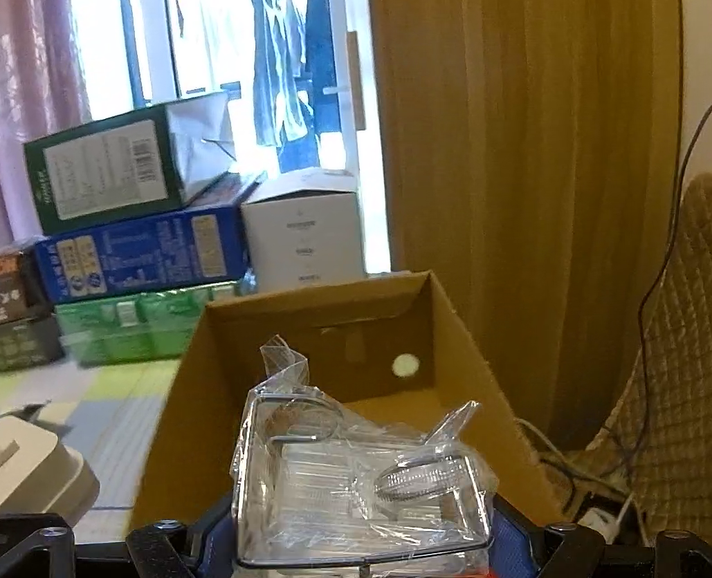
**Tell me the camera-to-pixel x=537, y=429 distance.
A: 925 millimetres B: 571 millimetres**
A: 925 millimetres

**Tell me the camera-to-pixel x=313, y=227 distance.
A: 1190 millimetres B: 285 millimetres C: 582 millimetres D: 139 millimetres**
C: 582 millimetres

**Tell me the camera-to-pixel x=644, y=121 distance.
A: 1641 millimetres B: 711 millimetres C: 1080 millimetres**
B: 711 millimetres

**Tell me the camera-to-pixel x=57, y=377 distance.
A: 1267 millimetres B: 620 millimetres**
B: 620 millimetres

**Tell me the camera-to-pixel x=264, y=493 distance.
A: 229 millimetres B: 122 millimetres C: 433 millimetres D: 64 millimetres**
B: 122 millimetres

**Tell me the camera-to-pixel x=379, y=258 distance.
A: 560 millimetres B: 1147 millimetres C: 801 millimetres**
C: 801 millimetres

